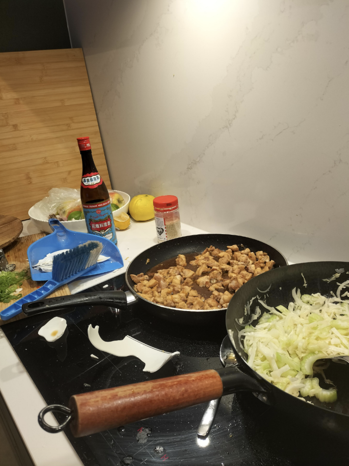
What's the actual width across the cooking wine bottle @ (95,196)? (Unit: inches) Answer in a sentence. The width of the cooking wine bottle @ (95,196) is 2.6 inches.
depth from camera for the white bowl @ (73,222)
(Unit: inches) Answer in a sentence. The distance from the camera to the white bowl @ (73,222) is 45.8 inches.
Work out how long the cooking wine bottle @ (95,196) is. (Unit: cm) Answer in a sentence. Tip to tip, the cooking wine bottle @ (95,196) measures about 24.0 centimetres.
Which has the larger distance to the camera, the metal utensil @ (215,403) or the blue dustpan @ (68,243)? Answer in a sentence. Comparing the blue dustpan @ (68,243) and the metal utensil @ (215,403), the more distant object is the blue dustpan.
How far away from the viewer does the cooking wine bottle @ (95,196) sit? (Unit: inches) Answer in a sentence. The cooking wine bottle @ (95,196) has a depth from the camera of 43.0 inches.
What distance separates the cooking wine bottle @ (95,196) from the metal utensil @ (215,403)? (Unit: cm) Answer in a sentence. The direct distance between the cooking wine bottle @ (95,196) and the metal utensil @ (215,403) works out to 59.2 centimetres.
